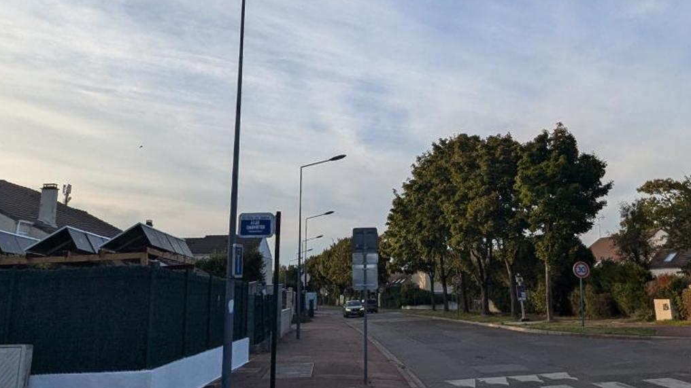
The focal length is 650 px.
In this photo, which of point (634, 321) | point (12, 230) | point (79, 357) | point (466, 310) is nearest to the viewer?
point (79, 357)

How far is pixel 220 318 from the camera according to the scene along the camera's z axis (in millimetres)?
16841

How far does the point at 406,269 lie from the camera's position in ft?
206

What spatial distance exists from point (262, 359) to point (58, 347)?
10.6 metres

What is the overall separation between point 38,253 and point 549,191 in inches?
1112

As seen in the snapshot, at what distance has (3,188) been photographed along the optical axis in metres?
35.2

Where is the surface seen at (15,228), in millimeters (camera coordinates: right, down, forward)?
(-13426, 1307, 28566)

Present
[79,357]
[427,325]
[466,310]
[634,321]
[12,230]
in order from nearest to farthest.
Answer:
[79,357] → [12,230] → [634,321] → [427,325] → [466,310]

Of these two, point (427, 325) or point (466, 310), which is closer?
point (427, 325)

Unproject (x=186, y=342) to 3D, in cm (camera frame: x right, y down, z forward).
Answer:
(-300, 281, 1328)

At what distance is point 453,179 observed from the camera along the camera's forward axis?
4589cm

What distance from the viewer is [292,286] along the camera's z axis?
169ft

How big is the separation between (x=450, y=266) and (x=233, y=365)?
36.6 metres

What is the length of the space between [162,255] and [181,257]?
138 centimetres

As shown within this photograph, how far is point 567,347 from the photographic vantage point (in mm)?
21126

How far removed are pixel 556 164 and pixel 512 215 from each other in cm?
615

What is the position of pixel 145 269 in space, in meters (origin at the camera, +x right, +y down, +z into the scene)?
(-3.24, 1.20, 11.28)

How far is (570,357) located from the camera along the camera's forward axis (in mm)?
18181

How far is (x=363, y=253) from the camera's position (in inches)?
591

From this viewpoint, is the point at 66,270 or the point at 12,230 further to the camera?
the point at 12,230

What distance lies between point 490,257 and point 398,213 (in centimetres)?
1234

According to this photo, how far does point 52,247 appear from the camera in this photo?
575 inches
